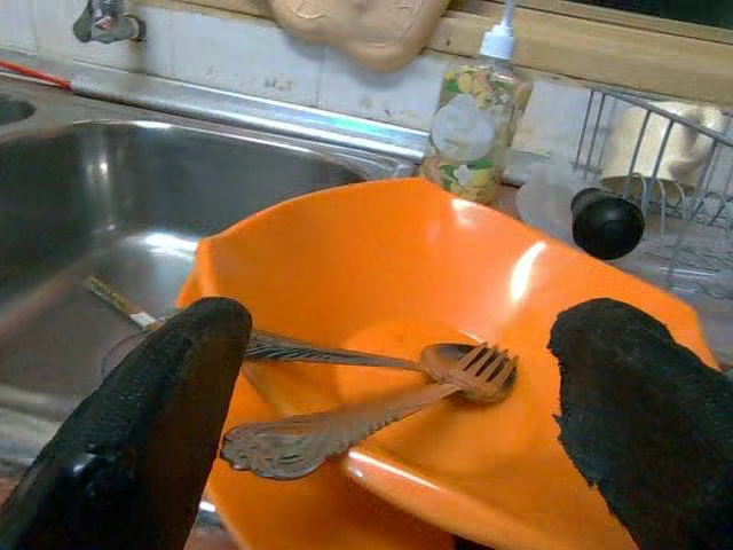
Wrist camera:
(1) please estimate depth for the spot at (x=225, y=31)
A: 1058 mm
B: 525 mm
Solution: B
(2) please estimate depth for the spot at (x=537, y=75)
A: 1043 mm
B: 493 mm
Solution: B
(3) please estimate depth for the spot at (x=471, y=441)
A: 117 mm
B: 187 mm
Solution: B
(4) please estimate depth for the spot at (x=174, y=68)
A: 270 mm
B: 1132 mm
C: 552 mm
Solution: C
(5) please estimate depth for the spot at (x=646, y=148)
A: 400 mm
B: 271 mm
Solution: A
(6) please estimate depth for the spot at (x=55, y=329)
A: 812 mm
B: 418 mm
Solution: B
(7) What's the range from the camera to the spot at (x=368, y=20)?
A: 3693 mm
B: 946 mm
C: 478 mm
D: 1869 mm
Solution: C
